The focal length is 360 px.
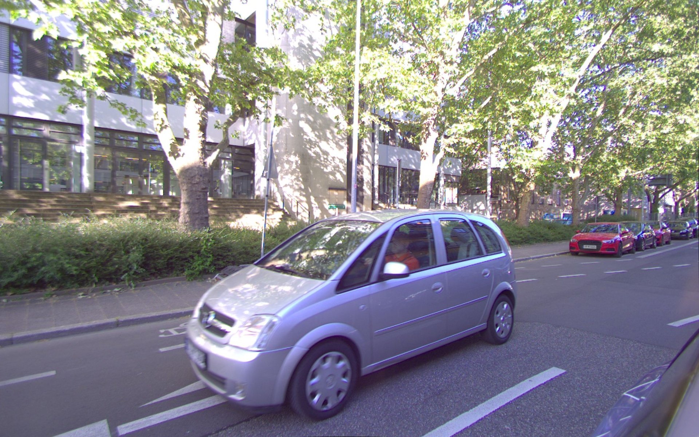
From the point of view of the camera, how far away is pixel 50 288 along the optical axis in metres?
6.30

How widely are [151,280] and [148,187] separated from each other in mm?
17154

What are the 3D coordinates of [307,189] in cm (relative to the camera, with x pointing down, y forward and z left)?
(-130, 1936, 200)

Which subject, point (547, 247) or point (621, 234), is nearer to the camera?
point (621, 234)

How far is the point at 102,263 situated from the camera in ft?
22.8

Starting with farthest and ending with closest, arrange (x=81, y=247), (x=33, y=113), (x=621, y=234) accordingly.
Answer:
1. (x=33, y=113)
2. (x=621, y=234)
3. (x=81, y=247)

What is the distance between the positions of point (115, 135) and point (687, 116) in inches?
1444

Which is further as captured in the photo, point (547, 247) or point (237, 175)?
point (237, 175)

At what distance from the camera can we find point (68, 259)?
6532 mm

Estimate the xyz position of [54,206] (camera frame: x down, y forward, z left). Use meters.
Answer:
(-0.26, 12.44, 9.98)

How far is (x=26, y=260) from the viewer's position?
244 inches

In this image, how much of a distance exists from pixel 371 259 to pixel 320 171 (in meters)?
15.6

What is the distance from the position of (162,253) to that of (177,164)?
217 cm

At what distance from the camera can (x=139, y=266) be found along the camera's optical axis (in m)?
7.62

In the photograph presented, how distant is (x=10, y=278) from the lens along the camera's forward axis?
5999mm

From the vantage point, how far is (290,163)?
19030mm

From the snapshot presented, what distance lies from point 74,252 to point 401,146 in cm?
2726

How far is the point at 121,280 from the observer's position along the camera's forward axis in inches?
279

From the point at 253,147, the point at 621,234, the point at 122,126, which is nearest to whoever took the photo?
the point at 621,234

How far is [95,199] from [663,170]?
5473 centimetres

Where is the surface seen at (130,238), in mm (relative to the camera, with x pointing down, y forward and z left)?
(462, 7135, 4222)

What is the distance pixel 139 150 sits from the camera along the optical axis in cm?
1873

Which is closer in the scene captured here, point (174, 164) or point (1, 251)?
point (1, 251)
